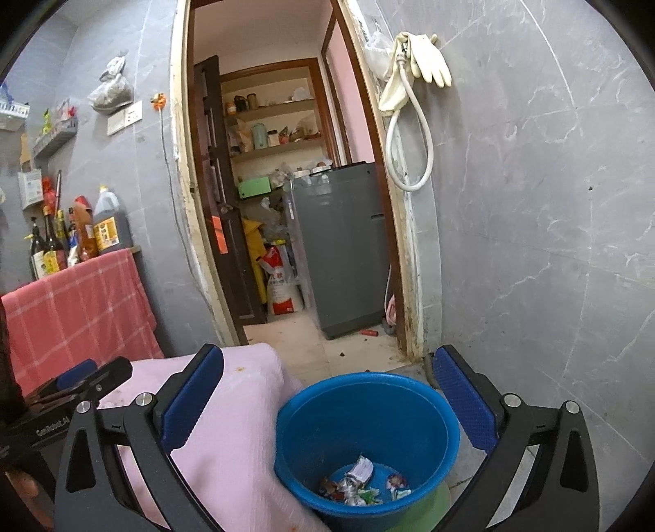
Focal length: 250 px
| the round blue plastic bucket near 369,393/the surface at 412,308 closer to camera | The round blue plastic bucket near 369,393 |
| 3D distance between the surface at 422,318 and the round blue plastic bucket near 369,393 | 62 cm |
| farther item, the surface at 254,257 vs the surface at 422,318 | The surface at 254,257 |
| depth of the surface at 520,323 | 50 cm |
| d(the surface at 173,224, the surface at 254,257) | 98 cm |
